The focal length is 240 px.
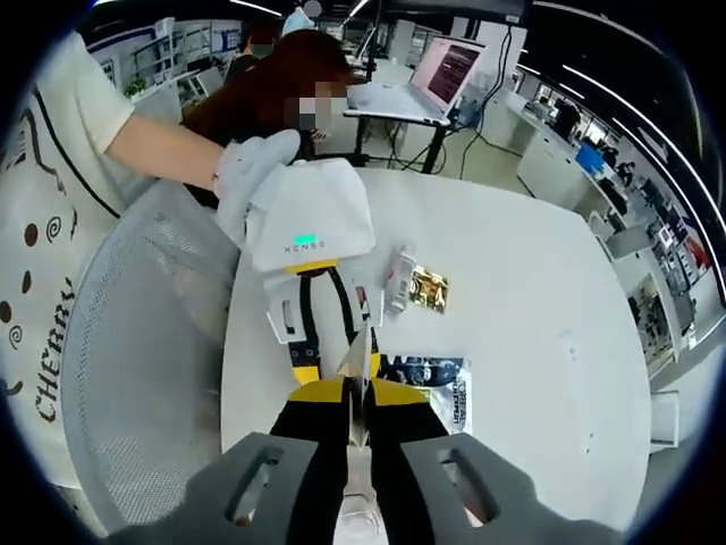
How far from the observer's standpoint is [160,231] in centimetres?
21.1

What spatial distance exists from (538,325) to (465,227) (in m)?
0.244

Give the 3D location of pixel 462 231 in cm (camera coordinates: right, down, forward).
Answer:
(20.5, -8.4, 44.4)

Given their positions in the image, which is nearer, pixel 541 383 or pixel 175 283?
pixel 175 283

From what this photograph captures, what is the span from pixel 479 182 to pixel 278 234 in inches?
94.05

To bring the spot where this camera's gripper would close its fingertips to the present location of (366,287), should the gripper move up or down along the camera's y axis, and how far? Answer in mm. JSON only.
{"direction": "up", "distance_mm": 44}

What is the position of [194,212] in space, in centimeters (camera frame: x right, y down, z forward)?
(-22.1, -8.1, 26.0)

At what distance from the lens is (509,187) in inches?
81.82

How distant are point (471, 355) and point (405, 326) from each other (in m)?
0.108

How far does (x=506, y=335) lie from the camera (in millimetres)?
324

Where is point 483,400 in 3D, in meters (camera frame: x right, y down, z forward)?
(0.170, 0.173, 0.263)

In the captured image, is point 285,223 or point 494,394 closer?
point 285,223

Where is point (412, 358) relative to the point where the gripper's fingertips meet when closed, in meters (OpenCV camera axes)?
(0.056, 0.053, 0.161)

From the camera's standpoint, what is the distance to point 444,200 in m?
0.494

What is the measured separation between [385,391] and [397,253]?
310mm

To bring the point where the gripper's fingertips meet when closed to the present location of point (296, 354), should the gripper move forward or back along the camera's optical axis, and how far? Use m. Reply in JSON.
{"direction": "forward", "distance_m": 0.051}

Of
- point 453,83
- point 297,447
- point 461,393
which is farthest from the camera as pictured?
point 453,83

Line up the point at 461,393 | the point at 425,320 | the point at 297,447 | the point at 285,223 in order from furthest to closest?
1. the point at 425,320
2. the point at 461,393
3. the point at 285,223
4. the point at 297,447

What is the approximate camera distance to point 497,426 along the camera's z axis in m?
0.241

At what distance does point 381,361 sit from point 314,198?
0.233 m

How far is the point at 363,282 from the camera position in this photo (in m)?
0.180

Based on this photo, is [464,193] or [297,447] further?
[464,193]

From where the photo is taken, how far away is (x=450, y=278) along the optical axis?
0.372 m

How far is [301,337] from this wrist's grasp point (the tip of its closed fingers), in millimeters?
75

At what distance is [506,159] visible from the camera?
256.4 cm

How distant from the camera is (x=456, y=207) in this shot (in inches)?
19.18

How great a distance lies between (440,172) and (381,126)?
27.31 inches
